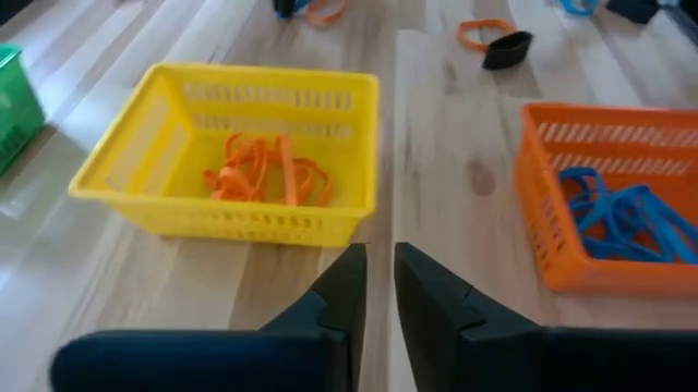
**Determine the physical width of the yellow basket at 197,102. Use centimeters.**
15.0 cm

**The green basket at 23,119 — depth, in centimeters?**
25.6 cm

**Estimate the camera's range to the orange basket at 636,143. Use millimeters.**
234 mm

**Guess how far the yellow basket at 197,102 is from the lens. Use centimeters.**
25.0 cm

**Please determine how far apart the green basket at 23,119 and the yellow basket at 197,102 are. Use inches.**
5.2 in

